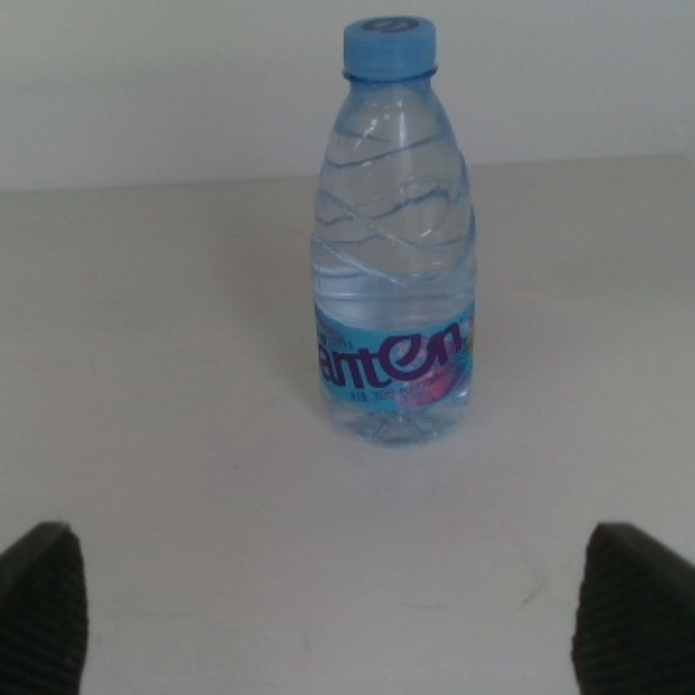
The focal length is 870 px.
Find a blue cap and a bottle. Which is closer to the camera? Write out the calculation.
Blue cap: at (389, 41), depth ≈ 28.1 cm
Bottle: at (392, 244), depth ≈ 31.4 cm
Compare the depths: 28.1 < 31.4
Closer to the camera: blue cap
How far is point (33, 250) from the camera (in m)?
0.564
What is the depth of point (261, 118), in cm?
60.8
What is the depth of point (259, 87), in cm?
59.6
